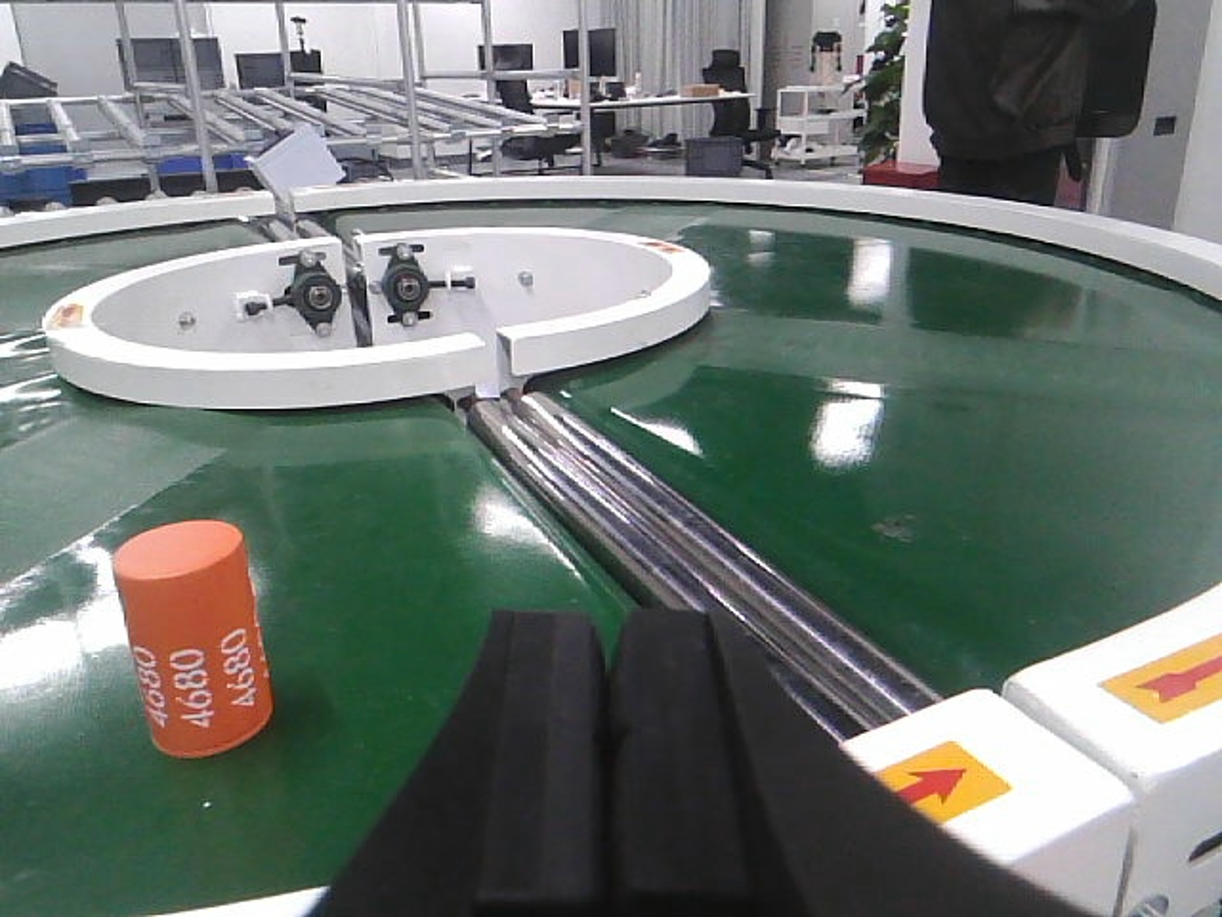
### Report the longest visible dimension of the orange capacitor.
8.6 cm

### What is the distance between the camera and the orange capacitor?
33.5 cm

